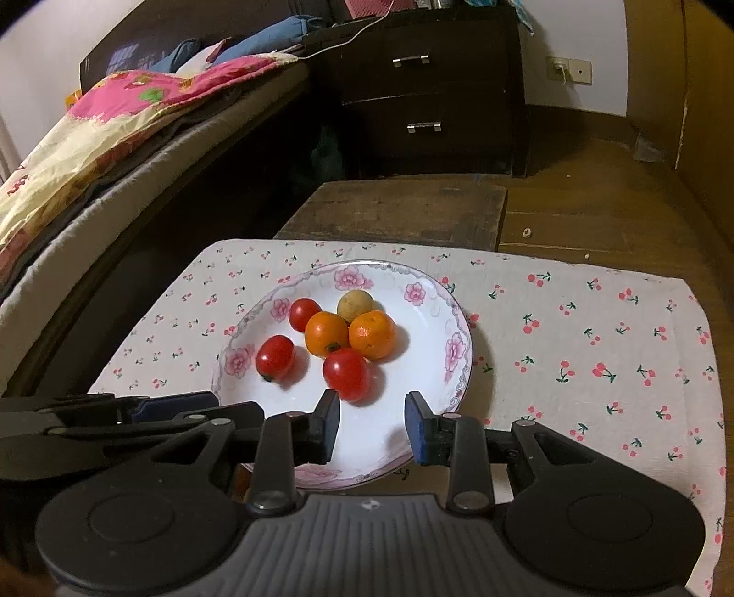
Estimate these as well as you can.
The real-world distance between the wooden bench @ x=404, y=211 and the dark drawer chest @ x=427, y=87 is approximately 59 cm.
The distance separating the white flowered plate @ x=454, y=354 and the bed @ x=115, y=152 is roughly 53 cm.
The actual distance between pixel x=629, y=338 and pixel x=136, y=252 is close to 59 cm.
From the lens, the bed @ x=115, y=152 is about 36 cm away.
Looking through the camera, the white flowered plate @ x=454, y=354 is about 21 cm away.
